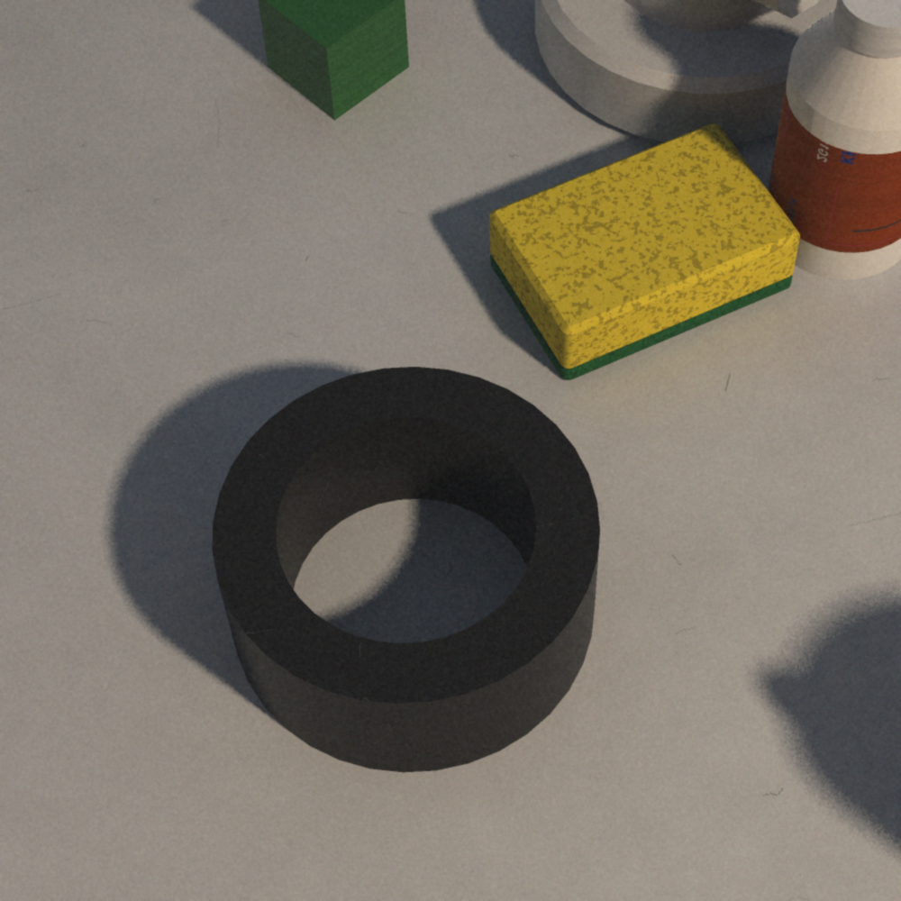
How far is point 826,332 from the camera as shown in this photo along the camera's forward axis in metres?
0.668

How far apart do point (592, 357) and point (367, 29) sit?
0.492 feet

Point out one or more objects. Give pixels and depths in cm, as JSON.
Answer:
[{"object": "sponge", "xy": [641, 250], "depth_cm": 65.2}]

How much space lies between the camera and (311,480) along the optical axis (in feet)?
1.970

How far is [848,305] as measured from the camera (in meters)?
0.674

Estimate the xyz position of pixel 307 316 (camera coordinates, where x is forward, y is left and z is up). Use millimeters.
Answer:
(678, 49, 46)

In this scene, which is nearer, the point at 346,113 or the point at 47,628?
the point at 47,628

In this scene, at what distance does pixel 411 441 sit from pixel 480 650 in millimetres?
82

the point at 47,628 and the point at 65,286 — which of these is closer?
the point at 47,628

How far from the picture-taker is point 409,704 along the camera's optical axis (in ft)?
1.795

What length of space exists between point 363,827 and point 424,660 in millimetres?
60

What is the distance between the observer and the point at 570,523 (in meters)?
0.576

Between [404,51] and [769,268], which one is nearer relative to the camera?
[769,268]

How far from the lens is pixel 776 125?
707 millimetres

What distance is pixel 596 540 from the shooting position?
0.572 m

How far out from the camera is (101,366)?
0.669 metres

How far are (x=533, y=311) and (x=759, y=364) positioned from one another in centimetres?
7.8

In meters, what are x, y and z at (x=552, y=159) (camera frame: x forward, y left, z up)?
(0.712, -0.037, 0.105)
